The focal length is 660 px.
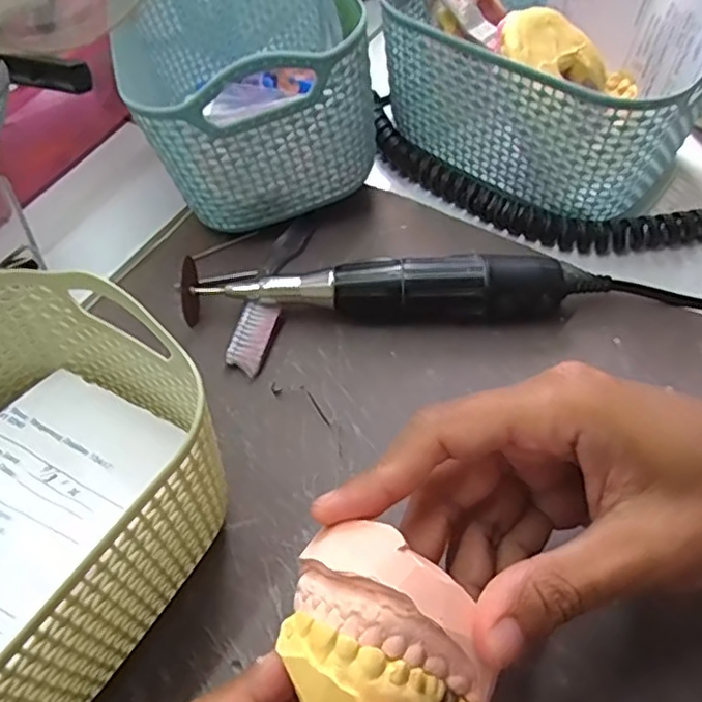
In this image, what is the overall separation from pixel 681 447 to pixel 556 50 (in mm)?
241

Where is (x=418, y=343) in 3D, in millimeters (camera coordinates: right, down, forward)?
(32, -3, 314)

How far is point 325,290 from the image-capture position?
1.019 feet

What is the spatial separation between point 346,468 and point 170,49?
0.29 m

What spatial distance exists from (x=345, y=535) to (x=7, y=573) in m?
0.12

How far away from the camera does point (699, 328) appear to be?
30.7 cm

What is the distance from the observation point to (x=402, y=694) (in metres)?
0.17

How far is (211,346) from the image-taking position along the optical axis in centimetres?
31.8

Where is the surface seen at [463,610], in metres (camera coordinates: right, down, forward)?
(0.031, 0.071, 0.175)

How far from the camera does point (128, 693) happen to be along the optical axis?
22.8 cm

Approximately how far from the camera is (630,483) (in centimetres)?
18.5

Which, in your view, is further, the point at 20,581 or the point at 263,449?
the point at 263,449

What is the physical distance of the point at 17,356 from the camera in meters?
0.26

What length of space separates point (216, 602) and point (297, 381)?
10.4 centimetres

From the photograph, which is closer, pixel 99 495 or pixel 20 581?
pixel 20 581

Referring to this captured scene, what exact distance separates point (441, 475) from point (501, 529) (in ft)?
0.10

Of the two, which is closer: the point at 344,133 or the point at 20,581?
the point at 20,581

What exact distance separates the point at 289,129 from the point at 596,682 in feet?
0.85

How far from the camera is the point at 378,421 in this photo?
0.29 meters

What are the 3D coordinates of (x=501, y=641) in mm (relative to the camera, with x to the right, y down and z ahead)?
(40, 78, 171)

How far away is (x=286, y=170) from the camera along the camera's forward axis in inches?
12.75

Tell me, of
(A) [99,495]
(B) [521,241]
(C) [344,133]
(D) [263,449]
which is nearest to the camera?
(A) [99,495]

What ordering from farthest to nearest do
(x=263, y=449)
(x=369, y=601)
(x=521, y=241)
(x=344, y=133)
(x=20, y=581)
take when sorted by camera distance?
(x=521, y=241) → (x=344, y=133) → (x=263, y=449) → (x=20, y=581) → (x=369, y=601)
